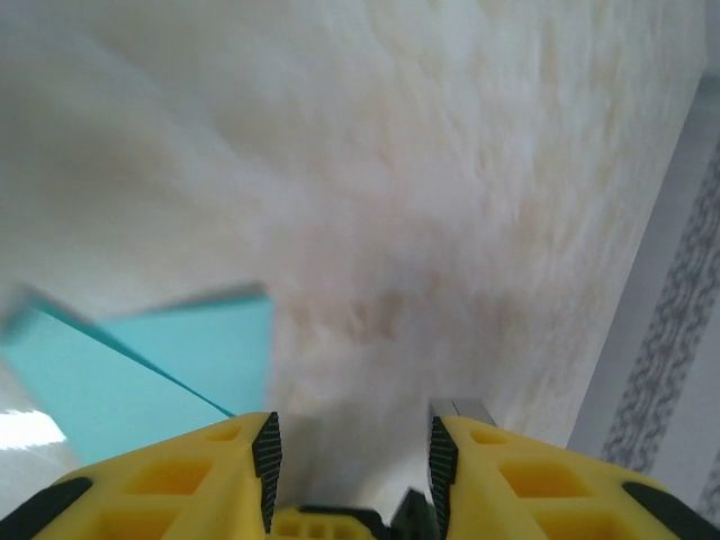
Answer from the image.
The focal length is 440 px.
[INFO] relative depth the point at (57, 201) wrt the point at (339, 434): -11.6 cm.
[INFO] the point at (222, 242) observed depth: 14.5 cm.
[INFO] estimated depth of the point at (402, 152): 19.8 cm.
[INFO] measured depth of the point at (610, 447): 69.9 cm.
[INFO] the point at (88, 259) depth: 11.7 cm.
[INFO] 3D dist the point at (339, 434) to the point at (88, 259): 15.1 cm.
